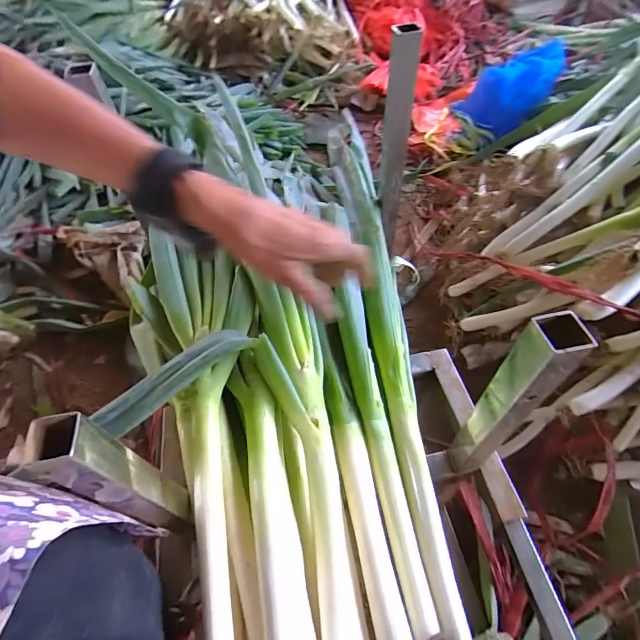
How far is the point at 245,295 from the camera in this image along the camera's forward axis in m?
0.396

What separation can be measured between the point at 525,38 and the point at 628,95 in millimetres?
588

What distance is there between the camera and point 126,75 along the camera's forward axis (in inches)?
17.51

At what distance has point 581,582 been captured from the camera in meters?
0.474

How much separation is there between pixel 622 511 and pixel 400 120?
0.551 metres

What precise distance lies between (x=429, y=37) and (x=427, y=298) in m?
0.995

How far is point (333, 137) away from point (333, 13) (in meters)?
0.958

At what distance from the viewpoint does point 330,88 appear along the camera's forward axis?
48.28 inches

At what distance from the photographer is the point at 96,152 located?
0.273 meters

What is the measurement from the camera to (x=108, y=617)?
194mm

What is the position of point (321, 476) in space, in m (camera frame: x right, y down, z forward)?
(0.001, 0.137, 0.344)

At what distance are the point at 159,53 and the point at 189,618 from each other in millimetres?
1574

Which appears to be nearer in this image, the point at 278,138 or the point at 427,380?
the point at 427,380

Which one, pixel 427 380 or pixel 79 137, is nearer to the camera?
pixel 79 137

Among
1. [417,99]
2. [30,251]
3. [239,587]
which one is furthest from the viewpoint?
[417,99]

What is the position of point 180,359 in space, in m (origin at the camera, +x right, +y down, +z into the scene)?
(-0.122, 0.034, 0.342)

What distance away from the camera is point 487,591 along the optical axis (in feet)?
1.486

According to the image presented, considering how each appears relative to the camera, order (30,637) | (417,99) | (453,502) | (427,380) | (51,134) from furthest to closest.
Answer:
1. (417,99)
2. (453,502)
3. (427,380)
4. (51,134)
5. (30,637)

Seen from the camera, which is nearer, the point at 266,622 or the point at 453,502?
the point at 266,622

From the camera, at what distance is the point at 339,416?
39.3 centimetres

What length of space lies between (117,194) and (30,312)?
37.5 cm

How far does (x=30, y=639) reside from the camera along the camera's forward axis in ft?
0.509

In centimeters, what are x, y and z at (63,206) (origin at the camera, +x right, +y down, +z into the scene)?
(-60.3, -26.8, 92.5)
